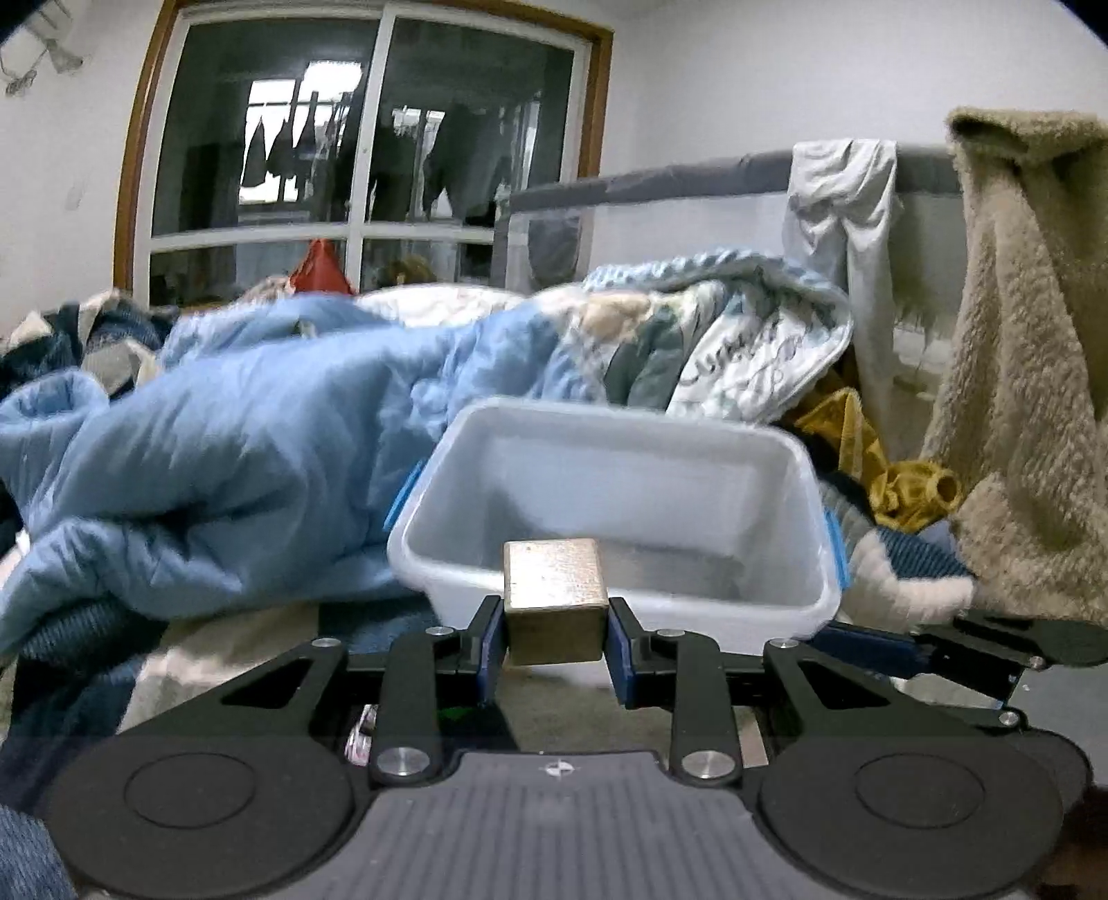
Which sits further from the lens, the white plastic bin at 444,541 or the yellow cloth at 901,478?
Of the yellow cloth at 901,478 and the white plastic bin at 444,541, the camera is farther from the yellow cloth.
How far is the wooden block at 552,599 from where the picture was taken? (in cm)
Measured from the camera, the wooden block at 552,599 is 13.9 centimeters away.
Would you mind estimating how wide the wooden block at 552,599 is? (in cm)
The breadth of the wooden block at 552,599 is about 2.8 centimeters.
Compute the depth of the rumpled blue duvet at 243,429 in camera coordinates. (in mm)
The estimated depth of the rumpled blue duvet at 243,429 from the camera is 314 millimeters.
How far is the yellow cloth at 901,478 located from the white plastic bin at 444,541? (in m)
The yellow cloth at 901,478 and the white plastic bin at 444,541 are 0.456 meters apart.
